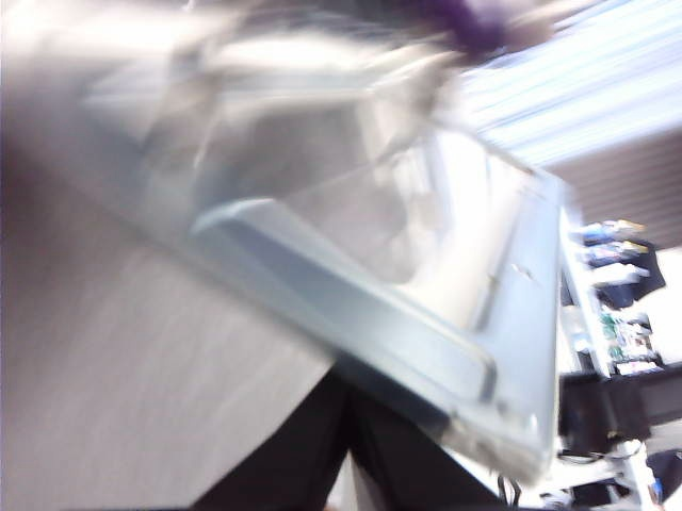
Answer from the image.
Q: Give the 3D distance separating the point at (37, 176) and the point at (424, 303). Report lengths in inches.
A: ~5.6 in
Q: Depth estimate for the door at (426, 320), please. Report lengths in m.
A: 0.125 m, roughly.
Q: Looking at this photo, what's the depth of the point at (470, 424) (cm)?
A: I'd say 10.0 cm.
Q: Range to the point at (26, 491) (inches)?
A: Estimated at 5.8 in.
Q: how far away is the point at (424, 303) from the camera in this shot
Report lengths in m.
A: I'd say 0.152 m.
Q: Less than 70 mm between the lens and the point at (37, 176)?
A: no
